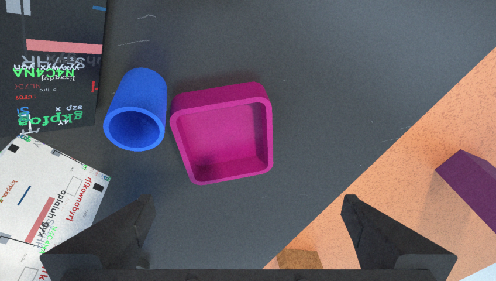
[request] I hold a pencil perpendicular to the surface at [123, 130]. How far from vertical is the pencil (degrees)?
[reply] 90
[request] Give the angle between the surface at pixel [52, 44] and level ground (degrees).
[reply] 33
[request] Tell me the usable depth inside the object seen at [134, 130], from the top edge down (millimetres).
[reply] 63
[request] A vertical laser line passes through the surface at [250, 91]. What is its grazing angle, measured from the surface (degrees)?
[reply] 0
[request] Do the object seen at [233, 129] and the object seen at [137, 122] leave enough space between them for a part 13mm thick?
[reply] no
